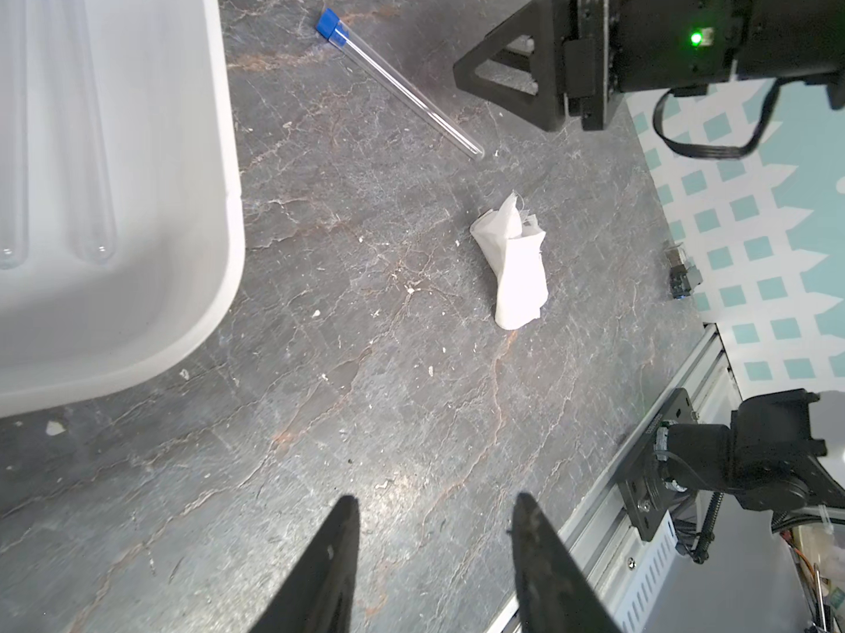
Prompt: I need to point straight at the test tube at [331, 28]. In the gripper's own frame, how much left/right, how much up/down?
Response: 70 millimetres to the left, then 122 millimetres up

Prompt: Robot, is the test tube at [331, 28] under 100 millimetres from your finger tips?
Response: no

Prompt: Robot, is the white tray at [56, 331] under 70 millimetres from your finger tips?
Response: no

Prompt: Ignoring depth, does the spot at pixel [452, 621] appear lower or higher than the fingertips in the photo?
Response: lower

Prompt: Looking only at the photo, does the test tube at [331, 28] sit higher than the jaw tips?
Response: yes

